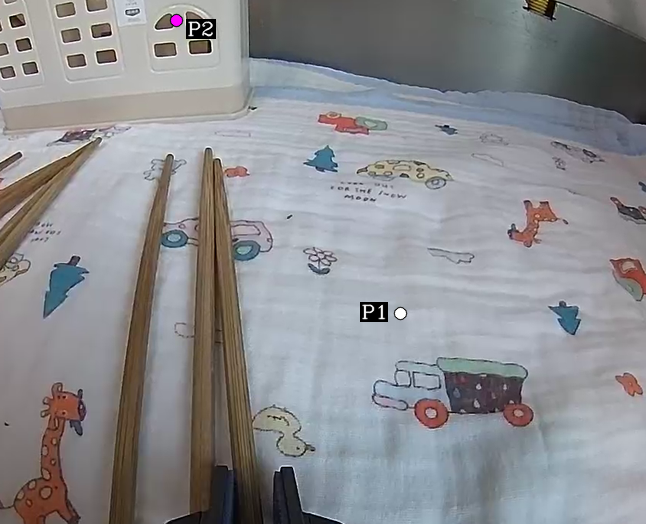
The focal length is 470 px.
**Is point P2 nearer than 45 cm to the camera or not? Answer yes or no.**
Yes.

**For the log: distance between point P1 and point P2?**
Somewhere around 22.1 cm.

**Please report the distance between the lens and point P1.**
17.4 cm from the camera.

